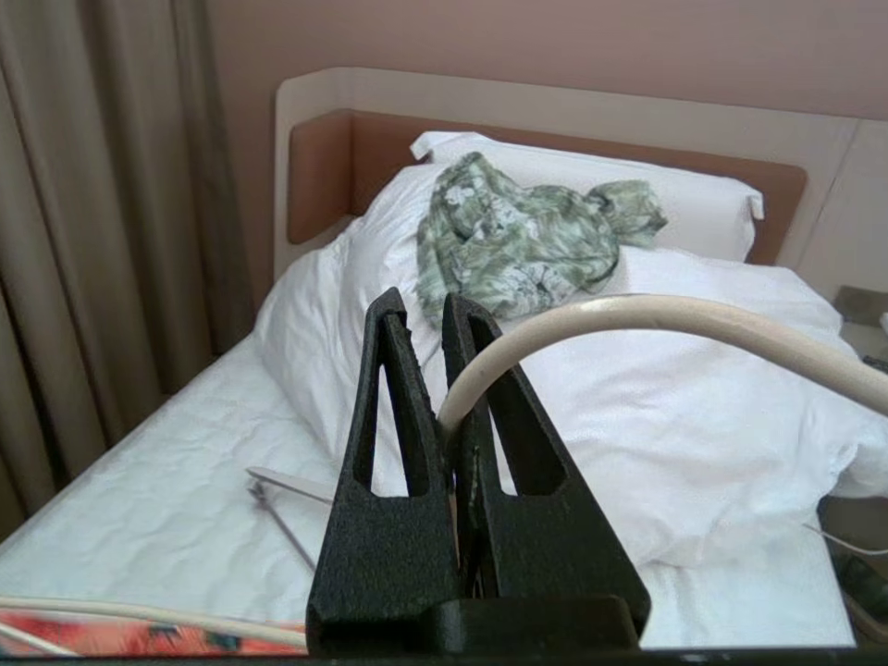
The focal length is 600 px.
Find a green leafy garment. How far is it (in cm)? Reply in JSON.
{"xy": [517, 243], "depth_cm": 92.6}
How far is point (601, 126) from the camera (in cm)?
151.4
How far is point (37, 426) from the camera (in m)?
1.573
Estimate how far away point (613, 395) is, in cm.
87.4
